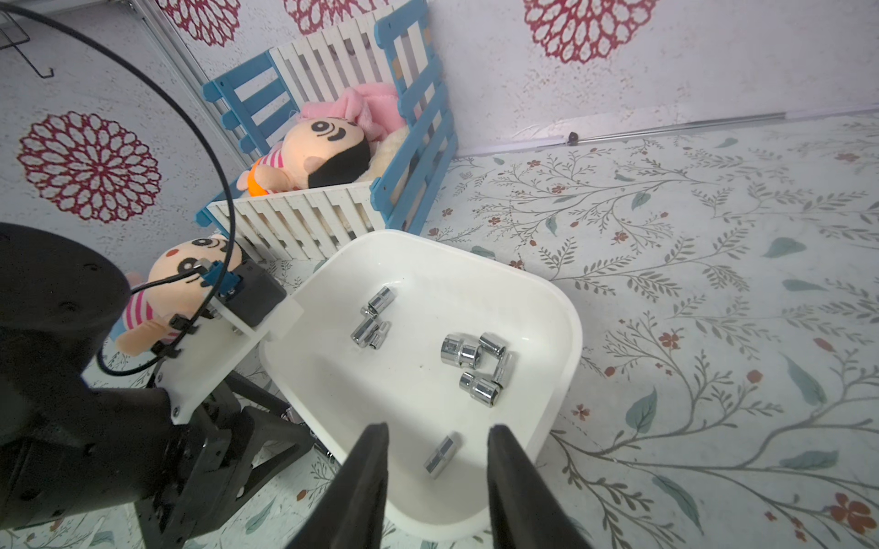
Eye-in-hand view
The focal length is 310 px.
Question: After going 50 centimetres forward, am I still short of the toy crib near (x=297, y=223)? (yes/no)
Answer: No

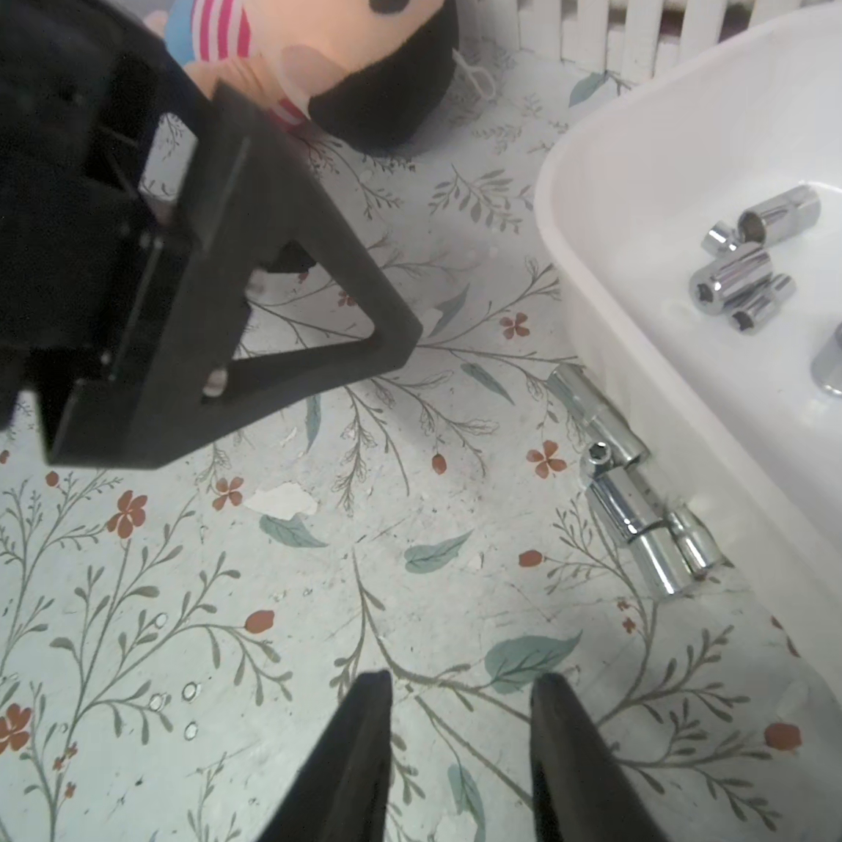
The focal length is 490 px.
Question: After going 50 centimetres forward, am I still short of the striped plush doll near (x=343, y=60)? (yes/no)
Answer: No

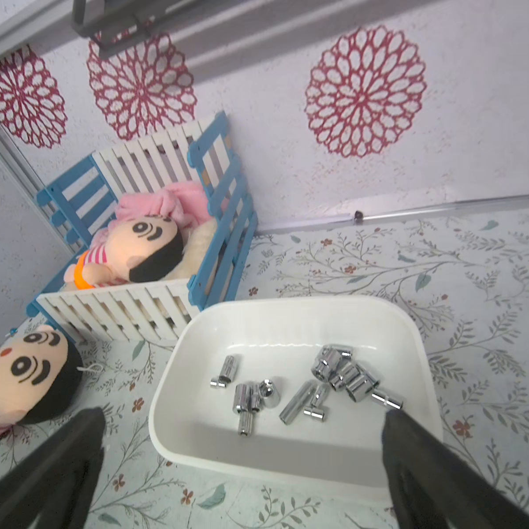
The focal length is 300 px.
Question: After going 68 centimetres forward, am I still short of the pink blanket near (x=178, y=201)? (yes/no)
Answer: No

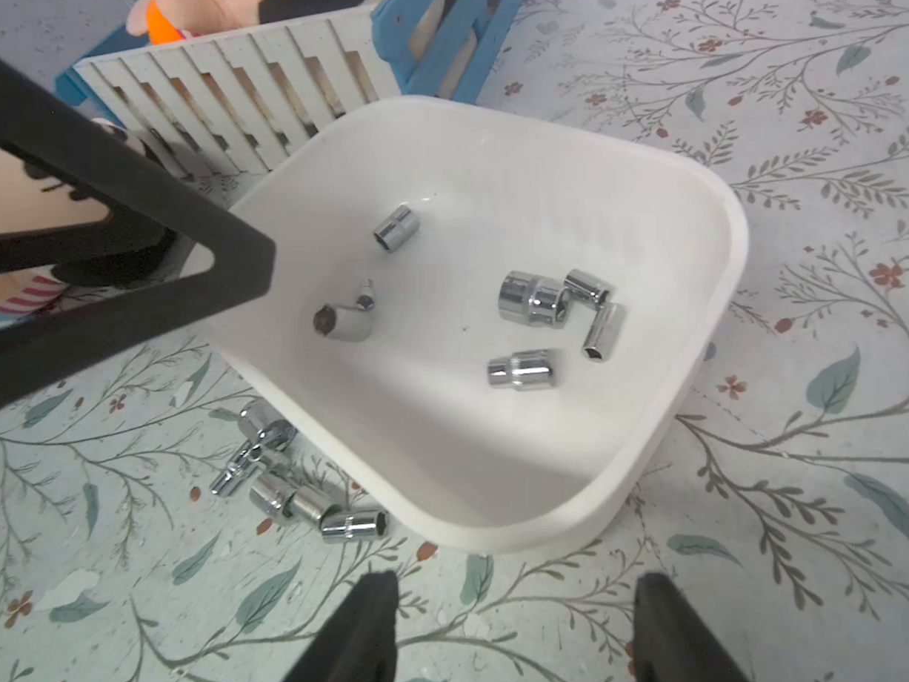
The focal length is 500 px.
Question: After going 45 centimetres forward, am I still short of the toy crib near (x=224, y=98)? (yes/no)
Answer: No

